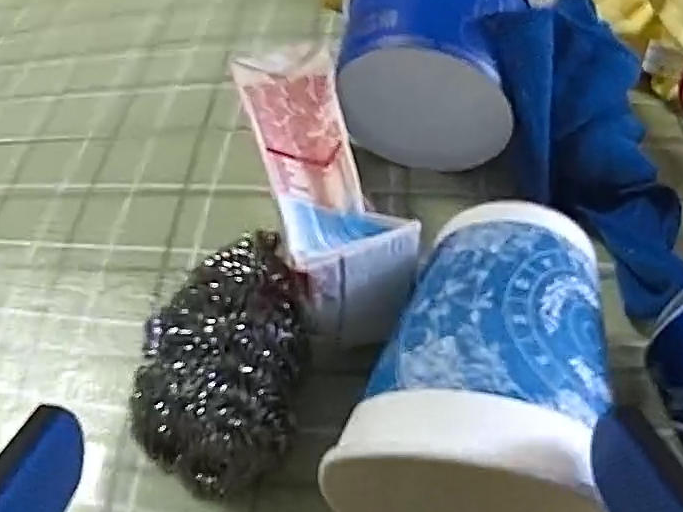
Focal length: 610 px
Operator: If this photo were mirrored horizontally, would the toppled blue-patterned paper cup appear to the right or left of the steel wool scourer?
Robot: left
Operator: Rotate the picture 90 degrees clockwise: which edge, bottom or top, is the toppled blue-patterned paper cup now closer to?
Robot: bottom
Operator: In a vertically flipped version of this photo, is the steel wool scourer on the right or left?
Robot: left
